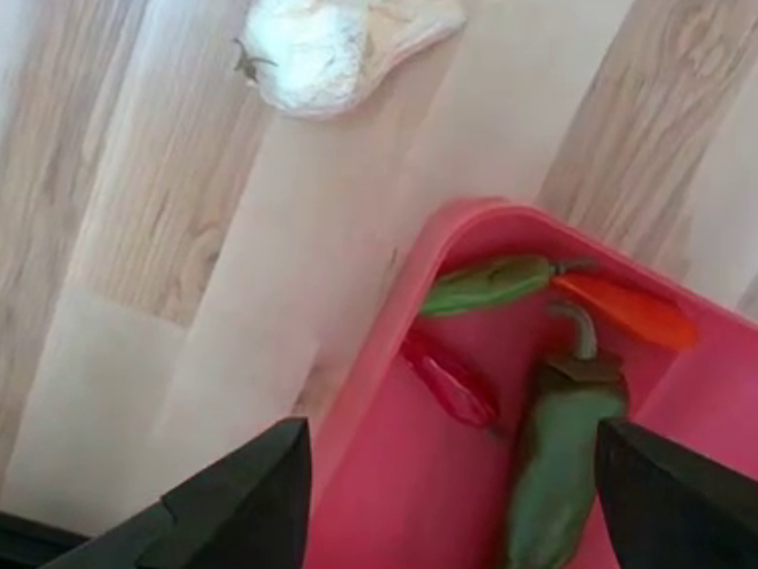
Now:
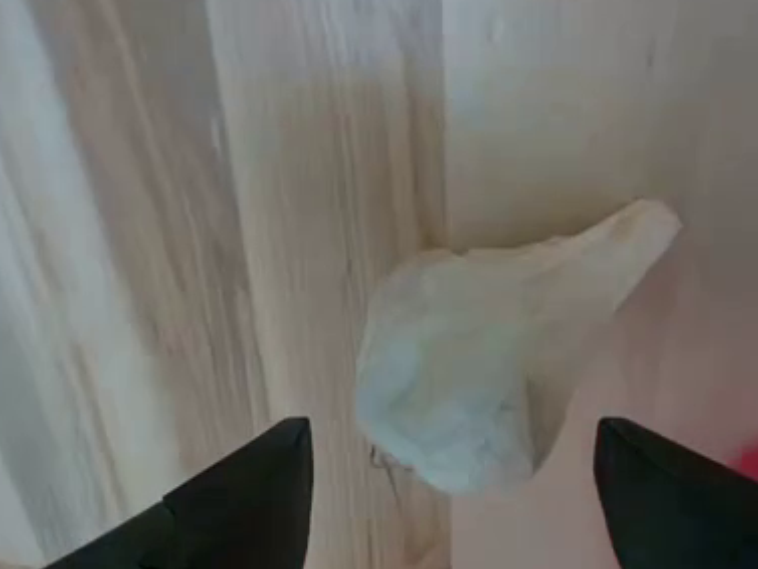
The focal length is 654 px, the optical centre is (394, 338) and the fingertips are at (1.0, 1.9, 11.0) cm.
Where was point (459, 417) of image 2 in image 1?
[328, 27]
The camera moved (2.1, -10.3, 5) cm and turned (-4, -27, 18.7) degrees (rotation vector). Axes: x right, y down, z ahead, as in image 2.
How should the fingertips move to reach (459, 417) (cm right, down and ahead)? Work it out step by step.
In image 1: (328, 27)
Lens distortion: small
Without the rotation = (328, 27) rotated by (4, 27, -18.7) degrees = (530, -52)
Parallax in y = -52 - 417 = -469 px
Pixels from centre = -52 - 338 = -390 px
Depth = (focal length * move down - pixels from centre * move ahead) / parallax = (654 * (-10.3) - (-390) * 5) / (-469) = (-6736.2 - (-1950)) / (-469) = -4786.2 / (-469) = 10.2 cm
Right of the camera = (x - centre x) * depth / focal length = (459 - 394) * 10.2 / 654 = 1.0 cm
Down from the camera = (y - centre y) * depth / focal length = (417 - 338) * 10.2 / 654 = 1.2 cm
From the fingertips = (right, down, depth) - fingertips = (1.0, 1.2, 10.2) - (1.0, 1.9, 11.0) = (0.0, -0.7, -0.8) cm
Between the fingers? yes
